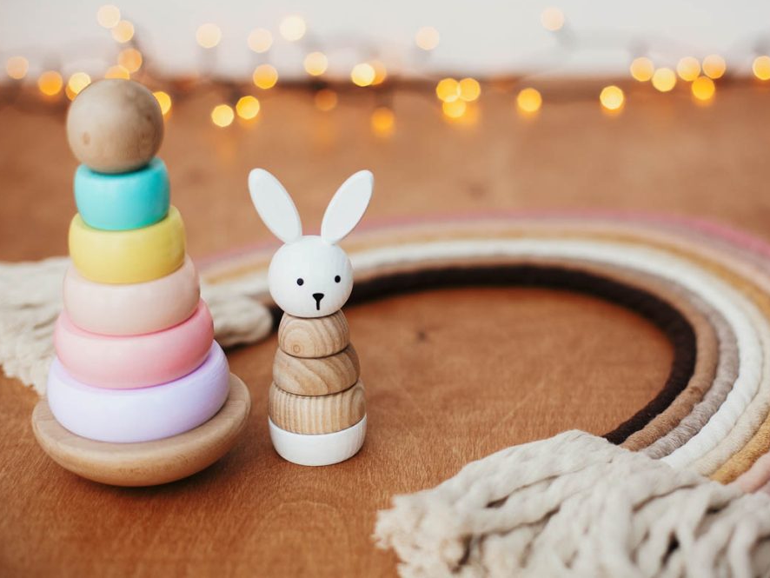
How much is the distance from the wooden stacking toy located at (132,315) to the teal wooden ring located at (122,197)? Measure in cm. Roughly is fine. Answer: Approx. 5 cm.
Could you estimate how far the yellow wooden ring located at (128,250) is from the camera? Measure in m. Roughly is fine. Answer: Approx. 0.65 m.
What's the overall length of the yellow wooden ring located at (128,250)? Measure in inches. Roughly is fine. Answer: Approx. 2 in.
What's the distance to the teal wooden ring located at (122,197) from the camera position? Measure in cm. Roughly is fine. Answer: Approx. 64 cm.
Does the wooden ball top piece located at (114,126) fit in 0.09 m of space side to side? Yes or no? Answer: Yes.
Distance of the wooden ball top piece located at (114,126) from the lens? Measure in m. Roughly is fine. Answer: Approx. 0.63 m.
